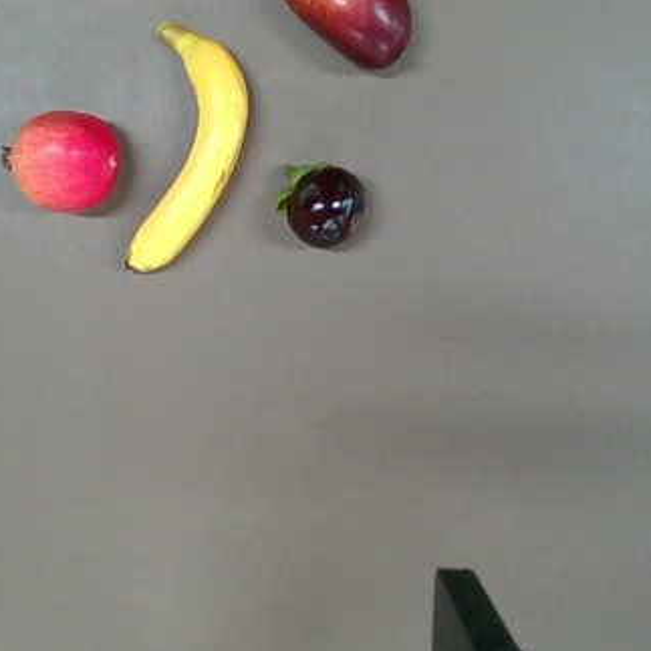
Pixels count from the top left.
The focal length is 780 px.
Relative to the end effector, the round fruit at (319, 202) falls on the right.
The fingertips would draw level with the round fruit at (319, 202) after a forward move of 0.42 metres.
